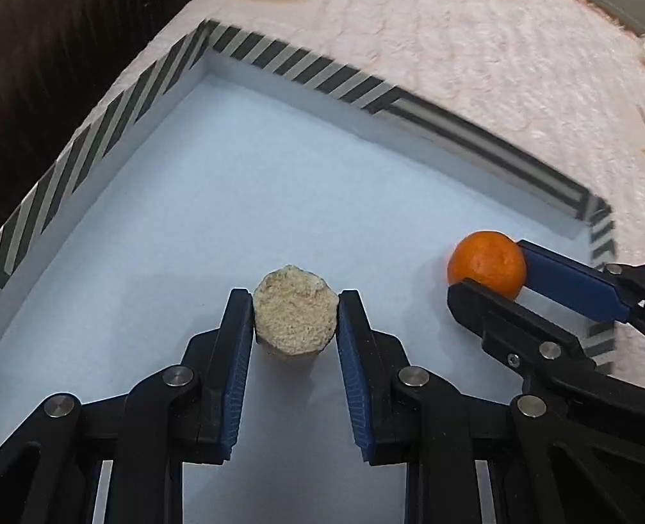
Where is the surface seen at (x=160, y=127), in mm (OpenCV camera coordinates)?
(-78, -63, 169)

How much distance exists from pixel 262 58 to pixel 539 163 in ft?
0.46

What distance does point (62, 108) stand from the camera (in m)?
0.30

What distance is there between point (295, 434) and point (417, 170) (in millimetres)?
132

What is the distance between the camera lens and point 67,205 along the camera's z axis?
0.13m

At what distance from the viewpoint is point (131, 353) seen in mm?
129

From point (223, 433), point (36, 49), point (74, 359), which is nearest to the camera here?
point (223, 433)

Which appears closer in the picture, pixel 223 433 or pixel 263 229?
pixel 223 433

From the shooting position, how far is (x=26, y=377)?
0.12 metres

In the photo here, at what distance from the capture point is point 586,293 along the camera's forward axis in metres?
0.13

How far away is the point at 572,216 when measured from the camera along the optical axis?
0.17 metres

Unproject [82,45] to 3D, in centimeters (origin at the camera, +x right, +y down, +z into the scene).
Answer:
(-23.5, -20.8, 29.2)

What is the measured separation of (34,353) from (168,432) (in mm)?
96

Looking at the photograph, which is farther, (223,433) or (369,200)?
(369,200)

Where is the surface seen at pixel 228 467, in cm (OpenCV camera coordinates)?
(-3.1, 7.2, 12.1)

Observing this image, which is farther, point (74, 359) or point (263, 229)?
point (263, 229)

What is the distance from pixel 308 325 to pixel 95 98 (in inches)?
15.48

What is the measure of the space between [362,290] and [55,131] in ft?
1.14

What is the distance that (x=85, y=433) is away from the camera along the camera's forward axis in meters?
0.07

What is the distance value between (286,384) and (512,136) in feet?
0.64

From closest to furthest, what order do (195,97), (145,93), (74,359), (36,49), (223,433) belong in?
1. (223,433)
2. (74,359)
3. (145,93)
4. (195,97)
5. (36,49)

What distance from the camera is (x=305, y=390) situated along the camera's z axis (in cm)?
13.7

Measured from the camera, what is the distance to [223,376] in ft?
0.28
